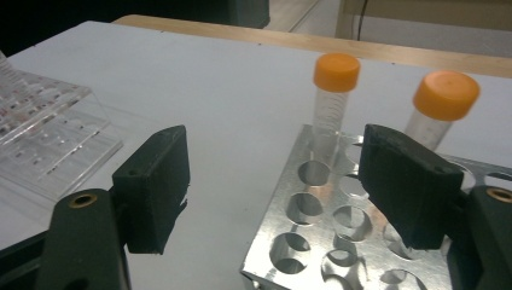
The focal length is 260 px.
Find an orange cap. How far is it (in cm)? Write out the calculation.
Position in the image: (336, 69)
Edges: (314, 72), (358, 72)
Span in the image = 358 - 314 = 44 px
Physical span ≈ 2.0 cm
Distance from the camera = focal length × physical span / span in the image = 260 × 2.0 / 44 = 11.8 cm
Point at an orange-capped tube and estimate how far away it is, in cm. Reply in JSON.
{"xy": [448, 90], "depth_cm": 10.3}
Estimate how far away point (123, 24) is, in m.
0.579
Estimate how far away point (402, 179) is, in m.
0.079
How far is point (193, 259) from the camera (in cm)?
19.0
